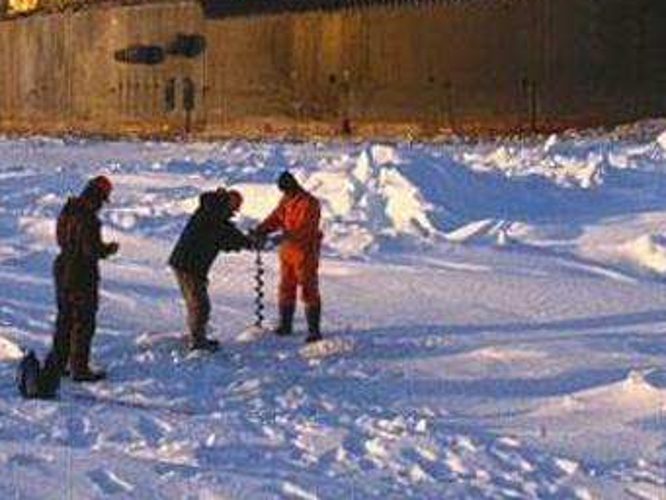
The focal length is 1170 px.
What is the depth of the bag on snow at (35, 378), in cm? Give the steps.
Edges: (34, 350), (34, 399)
True size ≈ 27.7 cm
Size in the image = 399 − 350 = 49 px
Distance from the camera = focal length × true size / size in the image = 1170 × 27.7 / 49 = 661.4 cm
